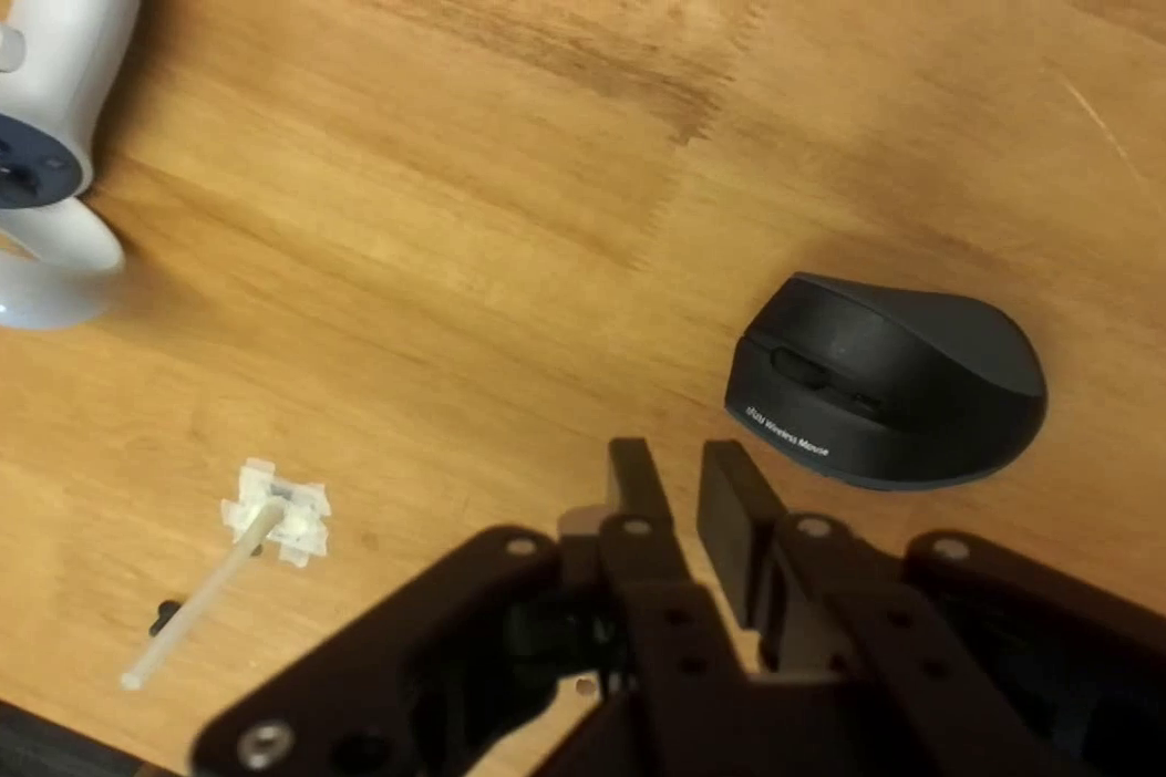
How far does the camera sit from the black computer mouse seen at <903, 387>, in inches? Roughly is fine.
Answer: 10
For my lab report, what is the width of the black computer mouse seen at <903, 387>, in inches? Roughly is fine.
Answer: 3
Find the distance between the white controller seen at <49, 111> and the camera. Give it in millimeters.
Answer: 272
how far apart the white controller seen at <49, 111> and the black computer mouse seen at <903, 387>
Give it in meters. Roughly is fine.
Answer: 0.29
